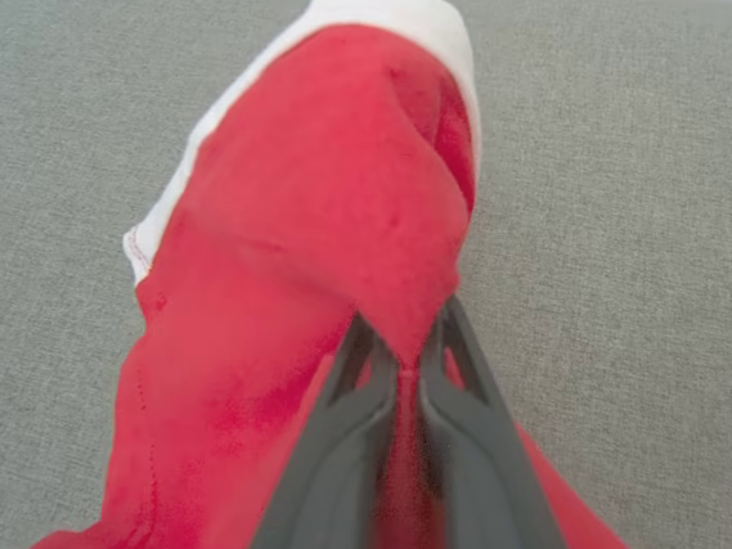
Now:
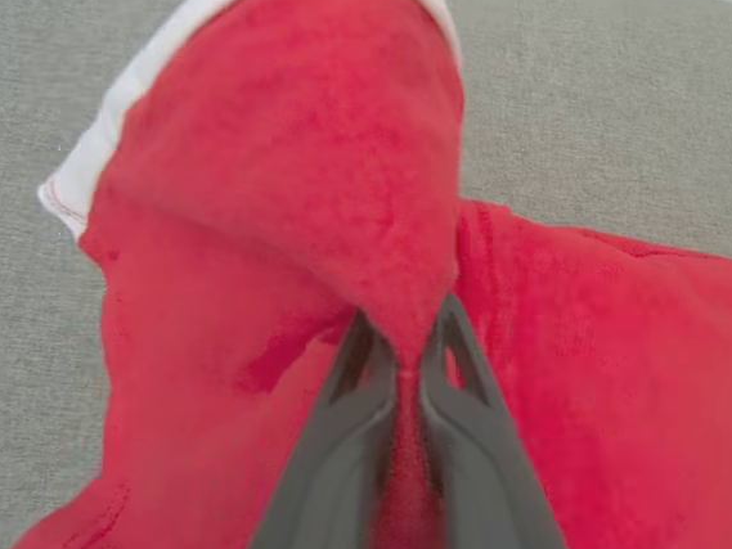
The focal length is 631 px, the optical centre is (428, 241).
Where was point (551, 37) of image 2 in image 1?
out of view
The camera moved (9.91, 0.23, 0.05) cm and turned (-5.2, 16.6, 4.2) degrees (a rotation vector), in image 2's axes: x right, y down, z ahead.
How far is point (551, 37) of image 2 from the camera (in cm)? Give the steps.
In image 1: out of view, so can't triangulate
Depth ≈ 35.5 cm
